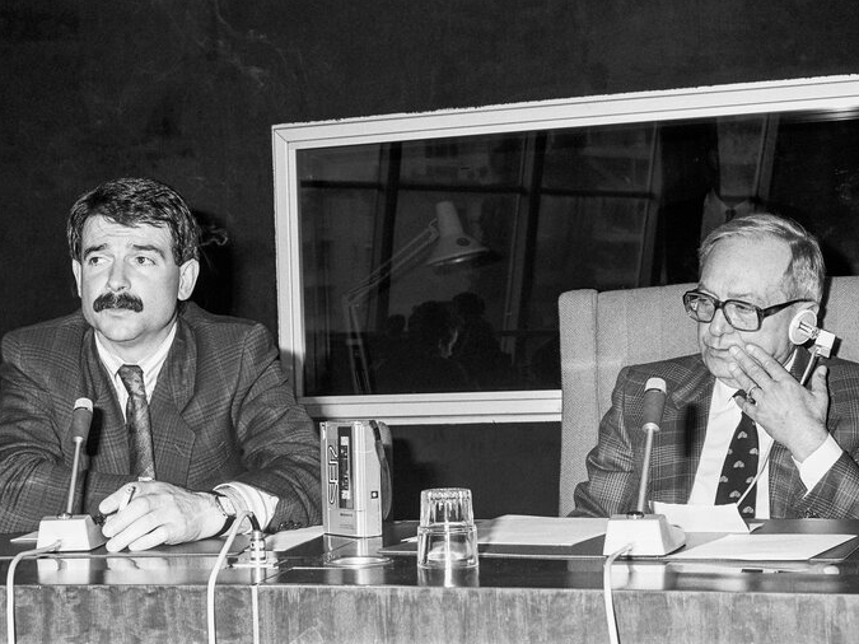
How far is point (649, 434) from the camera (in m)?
2.660
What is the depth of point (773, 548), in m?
2.600
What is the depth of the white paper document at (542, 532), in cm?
279.9
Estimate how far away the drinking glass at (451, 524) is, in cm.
256.5
